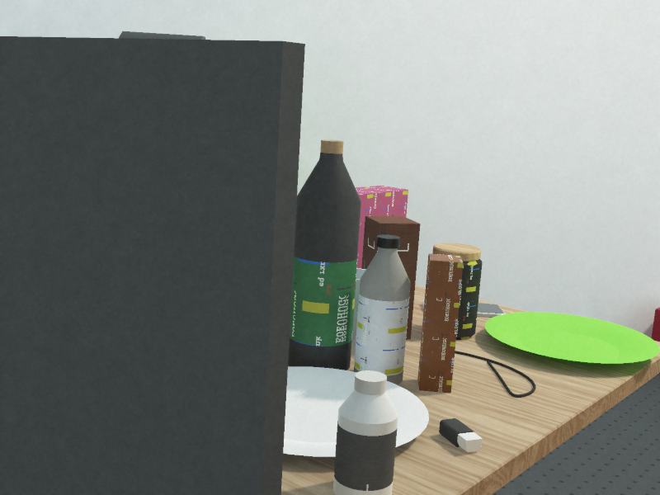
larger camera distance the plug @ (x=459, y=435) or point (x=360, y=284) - Point (x=360, y=284)
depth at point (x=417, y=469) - 837 mm
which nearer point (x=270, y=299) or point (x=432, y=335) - Point (x=270, y=299)
